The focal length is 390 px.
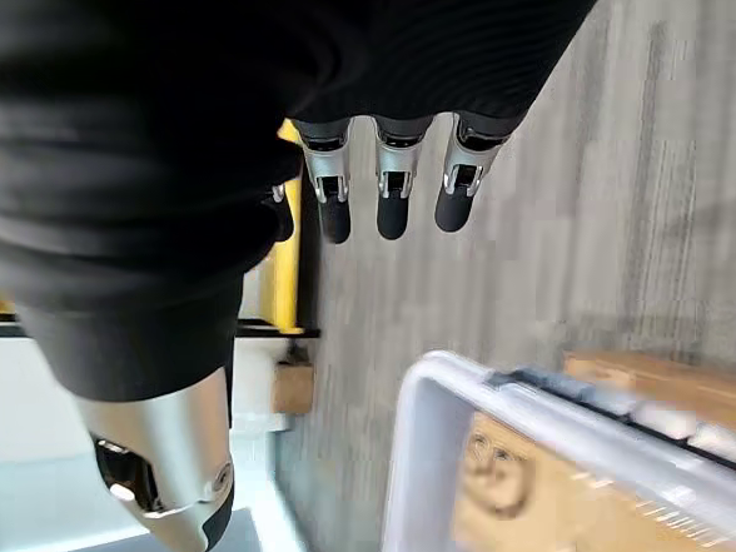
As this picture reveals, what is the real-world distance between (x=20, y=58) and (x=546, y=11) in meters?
0.071

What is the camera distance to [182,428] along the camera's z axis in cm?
6.8

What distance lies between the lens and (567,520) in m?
0.251

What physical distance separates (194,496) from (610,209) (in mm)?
648

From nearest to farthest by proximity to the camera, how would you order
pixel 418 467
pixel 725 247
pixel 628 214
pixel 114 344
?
pixel 114 344 → pixel 418 467 → pixel 725 247 → pixel 628 214

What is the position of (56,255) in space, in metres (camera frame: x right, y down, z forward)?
(-0.039, -0.002, 0.049)

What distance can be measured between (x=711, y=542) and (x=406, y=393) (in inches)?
8.40

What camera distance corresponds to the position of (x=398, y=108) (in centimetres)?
8.4

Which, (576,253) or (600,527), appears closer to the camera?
(600,527)

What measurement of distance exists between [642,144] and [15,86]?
0.664 m

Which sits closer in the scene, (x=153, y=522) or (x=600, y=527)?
(x=153, y=522)

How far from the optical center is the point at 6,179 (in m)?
0.044

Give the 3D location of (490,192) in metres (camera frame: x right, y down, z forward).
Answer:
(0.234, -0.160, 0.778)

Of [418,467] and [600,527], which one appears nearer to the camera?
[600,527]

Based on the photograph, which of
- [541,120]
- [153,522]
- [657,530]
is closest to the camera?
[153,522]

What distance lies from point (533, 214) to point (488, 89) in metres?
0.668

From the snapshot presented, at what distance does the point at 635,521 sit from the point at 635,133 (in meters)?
0.517

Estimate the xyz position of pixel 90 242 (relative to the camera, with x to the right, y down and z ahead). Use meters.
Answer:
(-0.034, -0.004, 0.048)

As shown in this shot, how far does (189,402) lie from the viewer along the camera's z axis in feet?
0.217

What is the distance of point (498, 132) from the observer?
0.111 m

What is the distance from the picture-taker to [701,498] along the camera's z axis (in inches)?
7.41

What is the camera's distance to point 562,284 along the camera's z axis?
0.645 meters

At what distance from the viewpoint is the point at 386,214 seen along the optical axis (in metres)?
0.181
